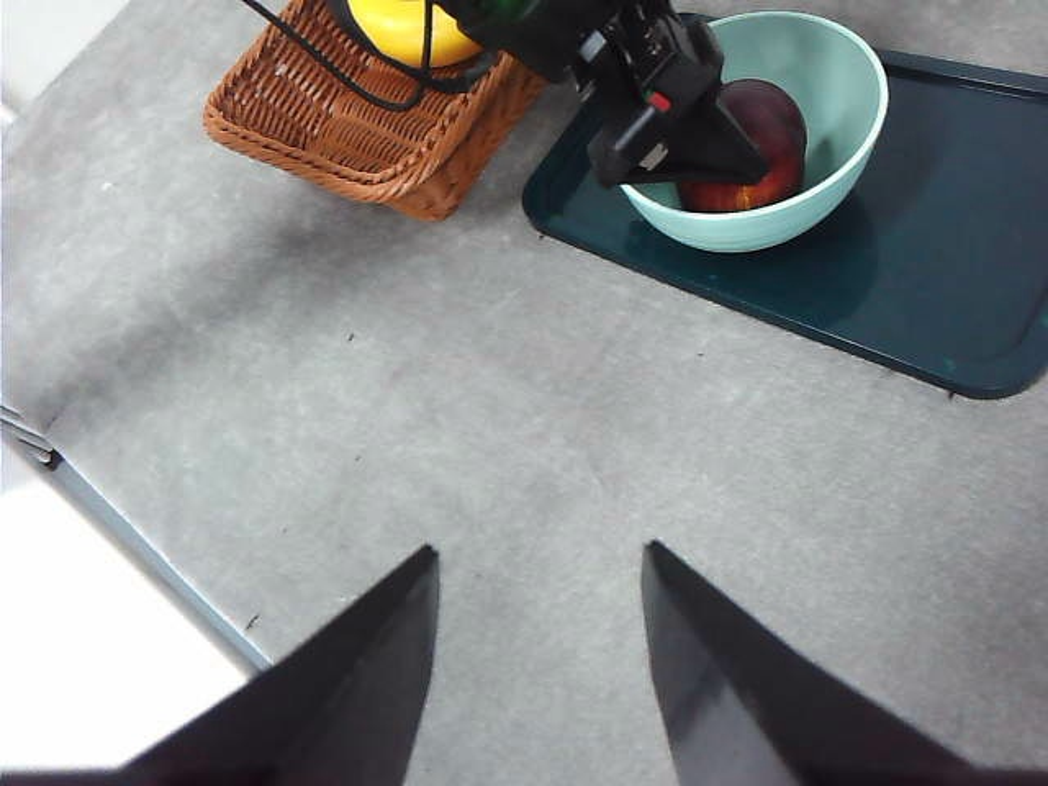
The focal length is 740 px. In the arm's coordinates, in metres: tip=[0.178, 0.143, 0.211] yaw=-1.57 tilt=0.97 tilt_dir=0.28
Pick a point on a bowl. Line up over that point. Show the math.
Bowl: pixel (839, 82)
Spot straight below the gripper: (720, 720)
Gap right in the image ≈ 0.091 m
Gap up in the image ≈ 0.256 m
Image right, in the arm's axes = (cos(yaw), sin(yaw)) = (cos(-1.57), sin(-1.57)) = (0.001, -1.000)
Image up, in the arm's axes = (-sin(yaw), cos(yaw)) = (1.000, 0.001)
Move = gap right * image right + gap up * image up = 0.091 * (0.001, -1.000) + 0.256 * (1.000, 0.001) = (0.256, -0.091) m
Goal = tip + move = (0.178, 0.143) + (0.256, -0.091) = (0.434, 0.052) m
Distance to move = sqrt(0.256^2 + (-0.091)^2) = 0.272 m
Already lined up (within 0.02 m)? 0.272 >= 0.02, so no
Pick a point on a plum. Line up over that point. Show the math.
Plum: pixel (762, 131)
Spot straight below the gripper: (720, 720)
Gap right in the image ≈ 0.054 m
Gap up in the image ≈ 0.222 m
Image right, in the arm's axes = (cos(yaw), sin(yaw)) = (cos(-1.57), sin(-1.57)) = (0.001, -1.000)
Image up, in the arm's axes = (-sin(yaw), cos(yaw)) = (1.000, 0.001)
Move = gap right * image right + gap up * image up = 0.054 * (0.001, -1.000) + 0.222 * (1.000, 0.001) = (0.222, -0.054) m
Goal = tip + move = (0.178, 0.143) + (0.222, -0.054) = (0.400, 0.089) m
Distance to move = sqrt(0.222^2 + (-0.054)^2) = 0.228 m
Already lined up (within 0.02 m)? 0.228 >= 0.02, so no
